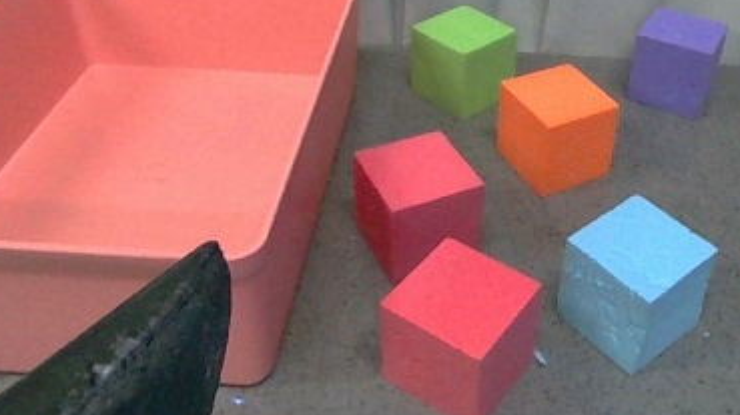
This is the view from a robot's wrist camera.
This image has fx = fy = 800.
In this shot, the vertical image direction of the block at <460, 317> with respect to the red foam cube at <420, 195> is down.
Relative to the red foam cube at <420, 195>, the gripper is on the right.
With respect to the fingertips, the block at <460, 317> shows up on the left side of the frame.
